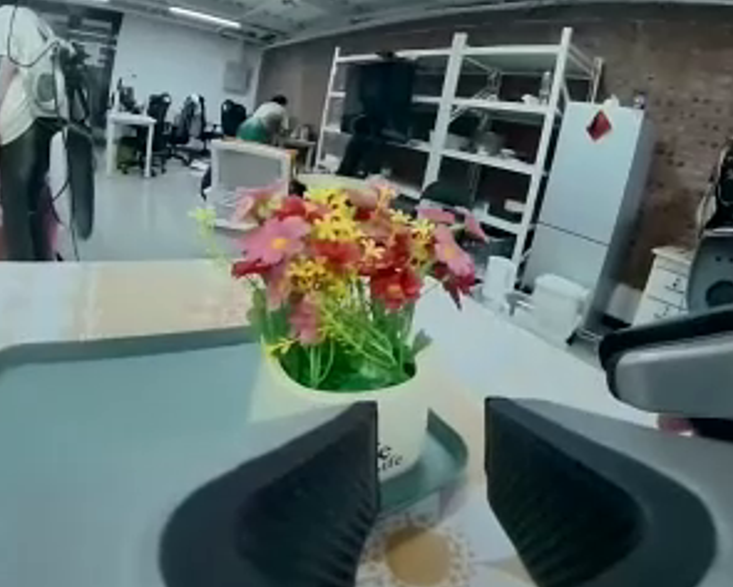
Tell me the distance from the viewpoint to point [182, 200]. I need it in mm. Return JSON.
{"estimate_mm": 3556}

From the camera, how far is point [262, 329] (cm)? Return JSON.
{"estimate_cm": 22.8}

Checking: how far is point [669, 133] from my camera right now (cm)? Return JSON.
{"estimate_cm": 182.2}

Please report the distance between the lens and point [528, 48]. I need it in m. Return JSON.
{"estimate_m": 1.918}

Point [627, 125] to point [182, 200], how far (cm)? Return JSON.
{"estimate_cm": 385.8}

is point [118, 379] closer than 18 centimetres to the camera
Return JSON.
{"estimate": false}

